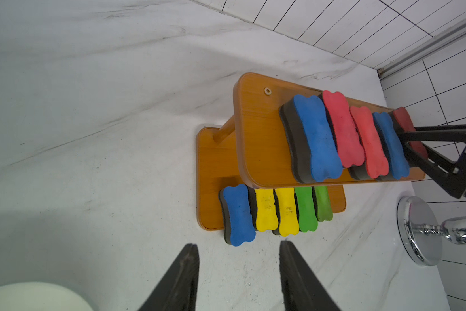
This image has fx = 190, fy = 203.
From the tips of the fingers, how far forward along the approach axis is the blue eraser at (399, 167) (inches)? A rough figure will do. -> 4 in
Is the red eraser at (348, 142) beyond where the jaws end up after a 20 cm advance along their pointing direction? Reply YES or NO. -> NO
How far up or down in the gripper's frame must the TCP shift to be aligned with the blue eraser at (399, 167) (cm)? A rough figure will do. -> 3 cm down
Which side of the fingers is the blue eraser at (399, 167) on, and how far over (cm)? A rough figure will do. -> 18 cm right
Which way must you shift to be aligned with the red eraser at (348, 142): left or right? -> Right
